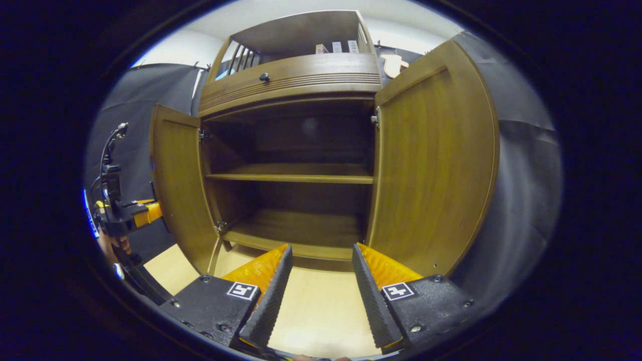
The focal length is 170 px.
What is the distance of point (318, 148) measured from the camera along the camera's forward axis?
0.728 m

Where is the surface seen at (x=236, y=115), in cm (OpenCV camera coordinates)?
(-29.8, -27.4, 46.2)

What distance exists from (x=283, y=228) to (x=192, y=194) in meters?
0.427

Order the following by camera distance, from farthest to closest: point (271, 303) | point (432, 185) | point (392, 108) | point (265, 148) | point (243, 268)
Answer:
point (265, 148) > point (392, 108) > point (432, 185) > point (243, 268) > point (271, 303)

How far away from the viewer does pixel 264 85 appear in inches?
14.49

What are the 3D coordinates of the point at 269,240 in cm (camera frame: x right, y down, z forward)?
(-21.3, 25.9, 59.7)

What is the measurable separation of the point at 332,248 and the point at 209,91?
0.814 metres

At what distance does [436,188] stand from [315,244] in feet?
1.712

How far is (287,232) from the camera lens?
0.662m

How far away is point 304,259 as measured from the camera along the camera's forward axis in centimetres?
64.6

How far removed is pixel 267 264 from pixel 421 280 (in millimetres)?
111

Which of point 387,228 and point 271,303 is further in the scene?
point 387,228

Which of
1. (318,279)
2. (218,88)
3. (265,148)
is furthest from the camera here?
(265,148)

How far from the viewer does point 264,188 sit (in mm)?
869

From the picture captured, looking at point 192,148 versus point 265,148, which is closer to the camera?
point 192,148

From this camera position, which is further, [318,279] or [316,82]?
[318,279]

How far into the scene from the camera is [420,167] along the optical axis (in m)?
0.198

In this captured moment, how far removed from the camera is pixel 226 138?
58.5 cm

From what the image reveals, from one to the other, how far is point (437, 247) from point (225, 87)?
69.9 cm

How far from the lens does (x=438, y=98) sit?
12.2 centimetres

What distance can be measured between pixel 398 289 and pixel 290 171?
0.523m

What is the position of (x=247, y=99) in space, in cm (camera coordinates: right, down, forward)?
(-22.1, -28.8, 38.0)

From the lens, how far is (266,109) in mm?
435
